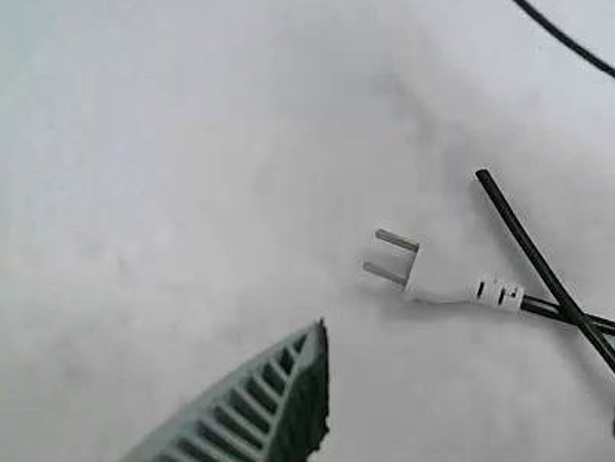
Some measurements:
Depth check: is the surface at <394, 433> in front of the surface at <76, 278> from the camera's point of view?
Yes
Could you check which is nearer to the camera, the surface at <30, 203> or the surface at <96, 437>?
The surface at <96, 437>
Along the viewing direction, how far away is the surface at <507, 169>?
Around 25.6 centimetres
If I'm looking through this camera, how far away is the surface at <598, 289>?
Around 23.3 centimetres
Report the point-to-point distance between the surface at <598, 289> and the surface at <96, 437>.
Around 17.2 centimetres
